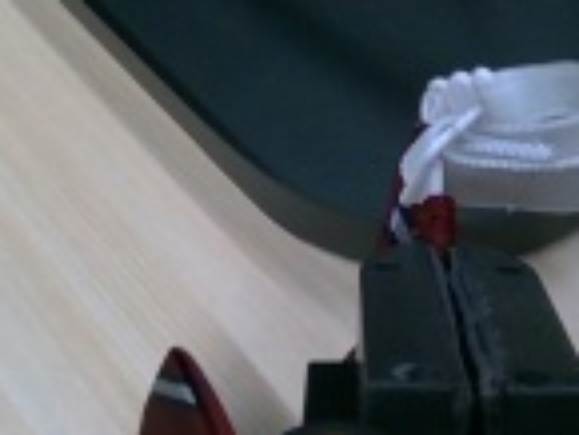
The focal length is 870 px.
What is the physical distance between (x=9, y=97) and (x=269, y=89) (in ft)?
0.30

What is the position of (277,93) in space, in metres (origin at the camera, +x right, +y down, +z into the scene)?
(-0.003, -0.041, 0.294)

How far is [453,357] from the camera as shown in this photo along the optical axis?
0.08 metres

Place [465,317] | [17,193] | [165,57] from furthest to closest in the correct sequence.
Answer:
[165,57] → [17,193] → [465,317]

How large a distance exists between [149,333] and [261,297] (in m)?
0.03

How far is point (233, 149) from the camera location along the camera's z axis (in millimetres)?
253

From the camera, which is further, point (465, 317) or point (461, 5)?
point (461, 5)

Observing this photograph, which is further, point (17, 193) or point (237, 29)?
point (237, 29)

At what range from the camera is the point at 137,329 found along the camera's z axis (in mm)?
258

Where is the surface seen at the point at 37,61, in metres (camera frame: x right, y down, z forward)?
(-0.088, -0.055, 0.316)

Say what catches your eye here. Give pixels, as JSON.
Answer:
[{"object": "strap", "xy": [549, 133]}]

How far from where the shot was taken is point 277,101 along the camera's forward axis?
0.957ft

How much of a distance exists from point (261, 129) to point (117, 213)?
53 mm

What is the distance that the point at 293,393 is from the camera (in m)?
0.24

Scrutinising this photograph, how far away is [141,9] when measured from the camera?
32.0 cm

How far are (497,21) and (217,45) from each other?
0.10m

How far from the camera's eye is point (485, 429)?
74 mm

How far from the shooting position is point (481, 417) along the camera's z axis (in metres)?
0.07
